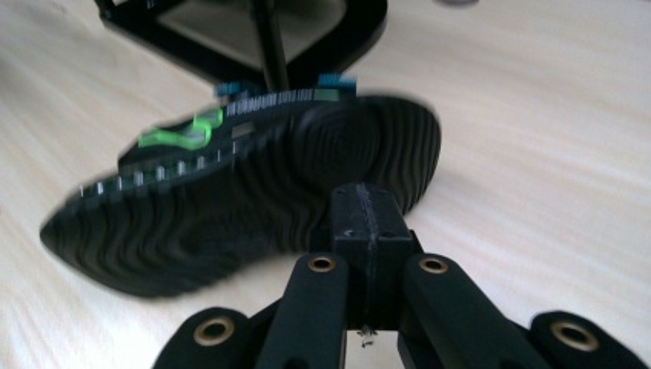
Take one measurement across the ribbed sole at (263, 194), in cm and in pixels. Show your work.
Physical size ≈ 17.8 cm
Opposite edges: (69, 262), (440, 133)
Apparent size = √((440 − 69)² + (262 − 133)²) = 393 px
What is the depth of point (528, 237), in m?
0.181
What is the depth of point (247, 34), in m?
0.313
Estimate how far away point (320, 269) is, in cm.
7.0
